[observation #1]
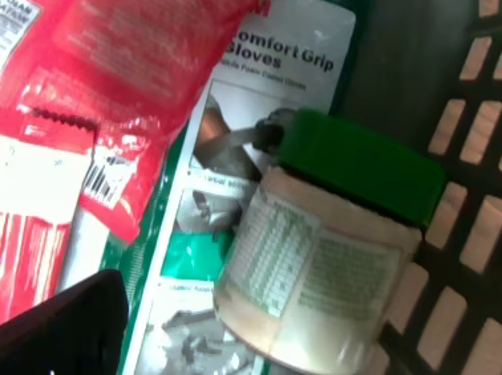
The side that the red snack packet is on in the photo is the left.
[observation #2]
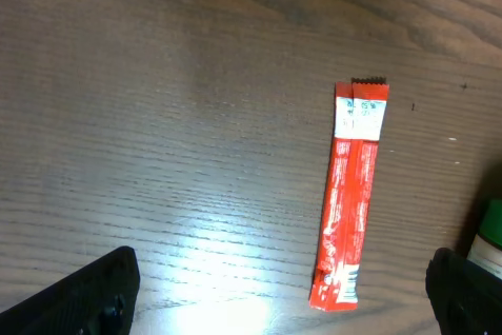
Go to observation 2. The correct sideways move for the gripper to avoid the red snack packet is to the left.
